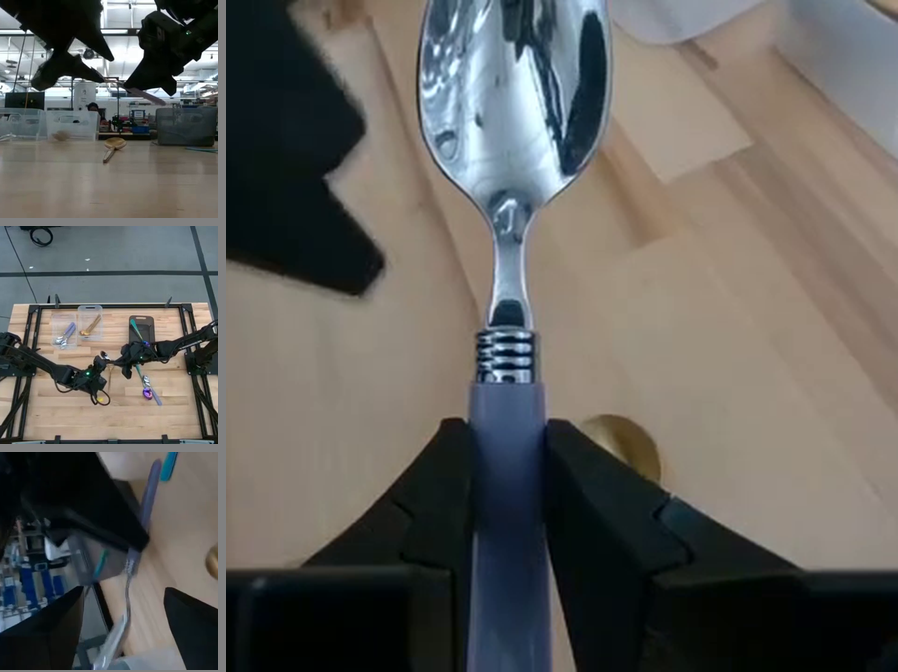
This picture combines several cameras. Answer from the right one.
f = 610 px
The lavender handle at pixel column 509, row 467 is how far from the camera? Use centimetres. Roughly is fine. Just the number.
10
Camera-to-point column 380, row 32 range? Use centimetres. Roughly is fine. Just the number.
38
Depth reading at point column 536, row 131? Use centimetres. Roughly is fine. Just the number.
11
